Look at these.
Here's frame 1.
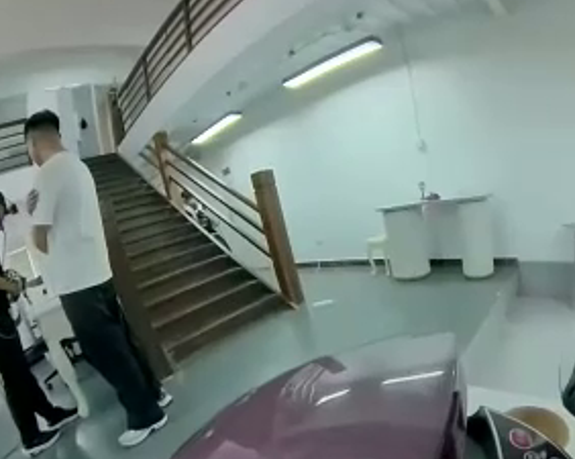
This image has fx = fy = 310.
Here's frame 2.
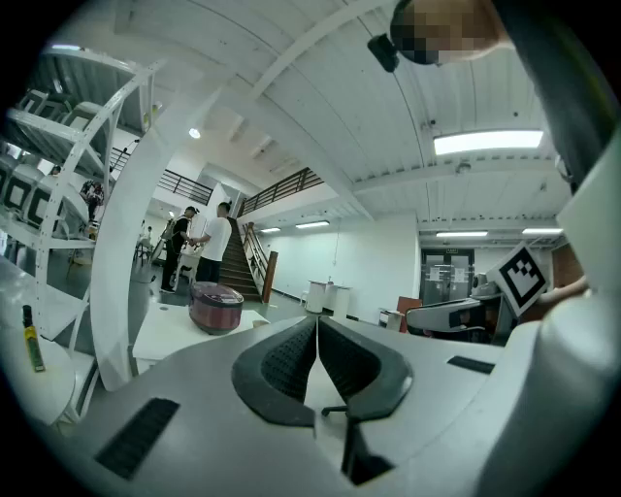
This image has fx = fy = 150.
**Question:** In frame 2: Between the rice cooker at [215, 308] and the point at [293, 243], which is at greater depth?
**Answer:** the point at [293, 243]

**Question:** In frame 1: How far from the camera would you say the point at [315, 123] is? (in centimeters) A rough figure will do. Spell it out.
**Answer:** four hundred two centimetres

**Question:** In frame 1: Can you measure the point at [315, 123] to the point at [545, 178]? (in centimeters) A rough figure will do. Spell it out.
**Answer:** two hundred seventy-five centimetres

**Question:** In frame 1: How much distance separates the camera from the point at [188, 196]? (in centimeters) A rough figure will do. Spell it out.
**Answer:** four hundred forty-two centimetres

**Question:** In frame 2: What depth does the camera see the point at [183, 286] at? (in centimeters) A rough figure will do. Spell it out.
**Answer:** two hundred fifty-four centimetres

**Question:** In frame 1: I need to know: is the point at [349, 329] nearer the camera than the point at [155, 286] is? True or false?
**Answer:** true

